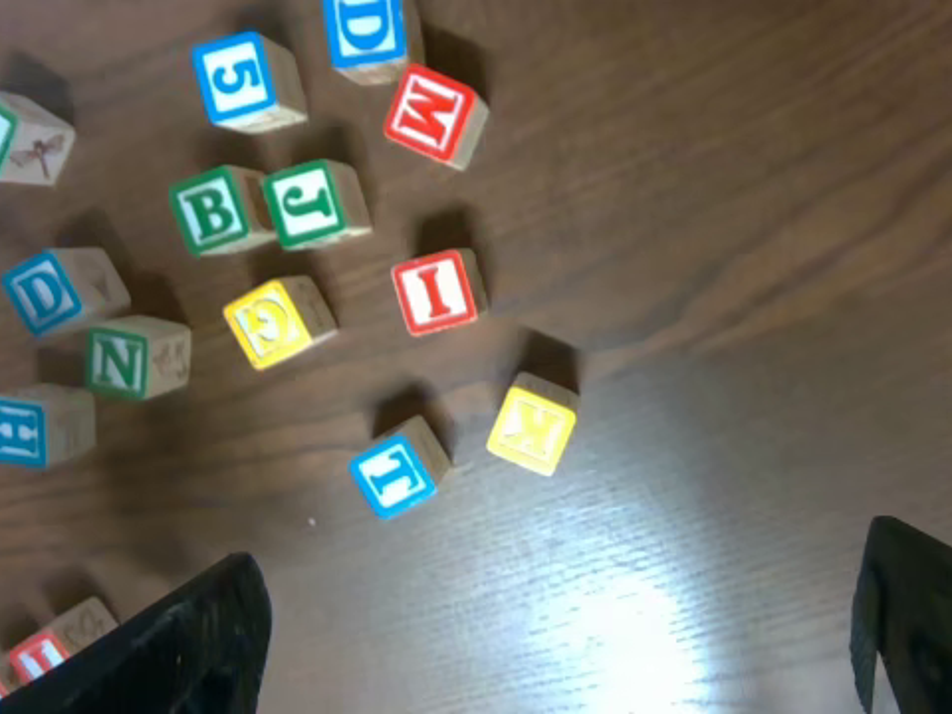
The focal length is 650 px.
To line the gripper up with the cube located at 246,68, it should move 12.0 cm to the left and 6.9 cm up.
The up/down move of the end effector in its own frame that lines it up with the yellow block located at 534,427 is 7.0 cm down.
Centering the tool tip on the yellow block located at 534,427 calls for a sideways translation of 0.5 cm to the left.
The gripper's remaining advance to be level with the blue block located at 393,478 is 16.1 cm.
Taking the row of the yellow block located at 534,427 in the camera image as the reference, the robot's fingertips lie below it.
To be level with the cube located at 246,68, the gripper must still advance 20.7 cm.
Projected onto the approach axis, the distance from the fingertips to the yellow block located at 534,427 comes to 16.2 cm.
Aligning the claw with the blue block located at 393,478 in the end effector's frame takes 6.6 cm to the left and 9.5 cm down.
